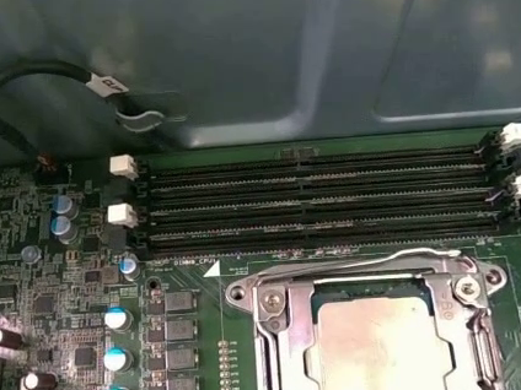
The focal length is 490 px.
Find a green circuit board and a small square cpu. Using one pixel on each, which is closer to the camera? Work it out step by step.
Green circuit board: at (200, 274), depth ≈ 18.7 cm
Small square cpu: at (380, 363), depth ≈ 16.5 cm
Compare the depths: 16.5 < 18.7
Closer: small square cpu
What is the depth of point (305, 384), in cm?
16.6
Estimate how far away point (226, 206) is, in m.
0.19
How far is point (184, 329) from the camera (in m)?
0.17
